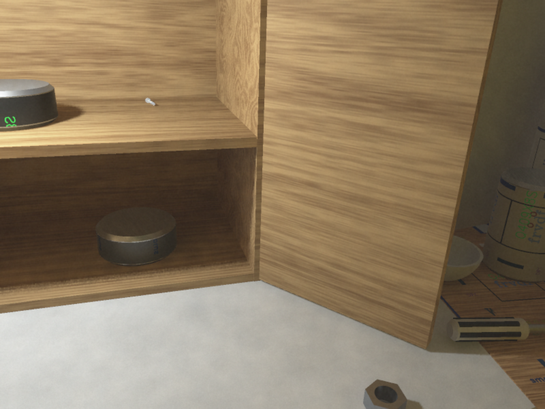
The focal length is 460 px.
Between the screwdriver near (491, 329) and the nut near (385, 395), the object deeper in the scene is the screwdriver.
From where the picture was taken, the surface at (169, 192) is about 25 in away.
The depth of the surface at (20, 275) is 18 in.
